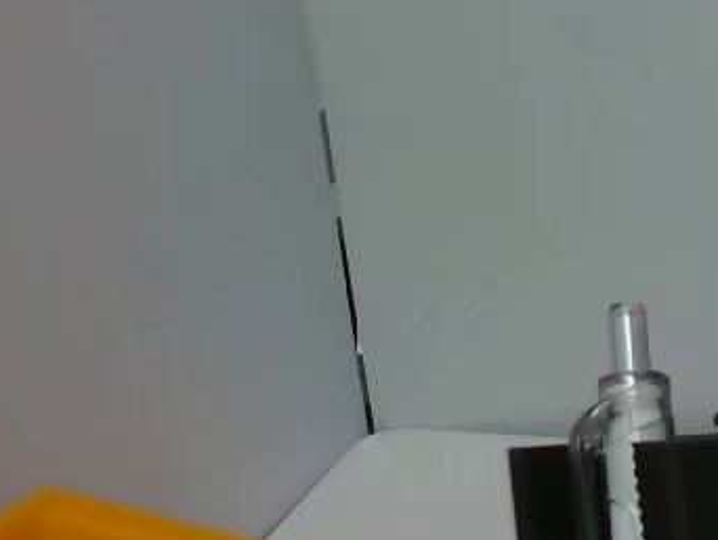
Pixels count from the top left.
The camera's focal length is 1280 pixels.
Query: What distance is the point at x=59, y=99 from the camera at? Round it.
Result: 54 cm
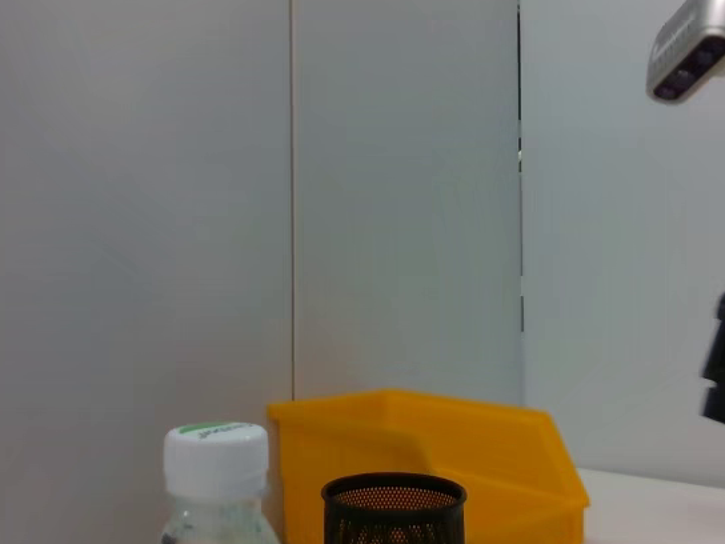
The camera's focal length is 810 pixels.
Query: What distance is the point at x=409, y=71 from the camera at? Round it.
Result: 84 cm
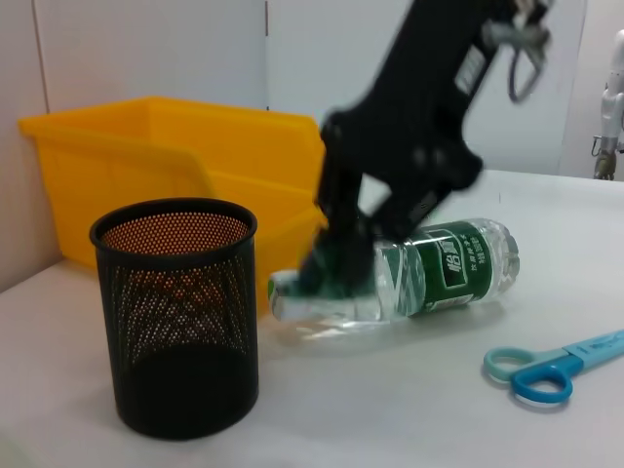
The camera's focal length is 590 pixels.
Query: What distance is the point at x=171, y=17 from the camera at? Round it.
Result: 62 cm
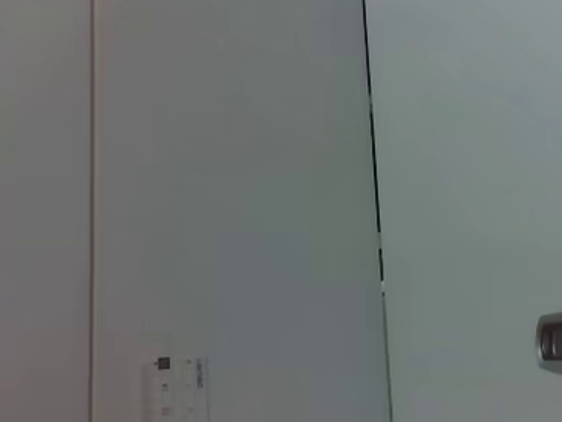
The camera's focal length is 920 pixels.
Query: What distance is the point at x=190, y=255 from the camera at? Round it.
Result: 73 cm
